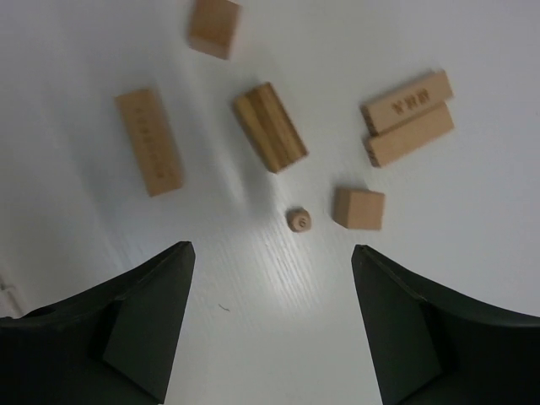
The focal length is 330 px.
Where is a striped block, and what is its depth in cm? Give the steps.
Location: (270, 126)
Edge pixels: (248, 91), (289, 166)
Span in pixels = √((289 - 248)² + (166 - 91)²) = 85 px
True span ≈ 6.0 cm
Distance = focal length × true span / span in pixels = 330 × 6.0 / 85 = 23.3 cm
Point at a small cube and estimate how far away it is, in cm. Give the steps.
Location: (359, 207)
Edge pixels: (332, 205), (383, 212)
Span in pixels = √((383 - 332)² + (212 - 205)²) = 51 px
True span ≈ 4.3 cm
Distance = focal length × true span / span in pixels = 330 × 4.3 / 51 = 27.8 cm
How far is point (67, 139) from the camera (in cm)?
24.0
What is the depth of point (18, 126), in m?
0.23
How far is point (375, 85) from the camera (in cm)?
27.6
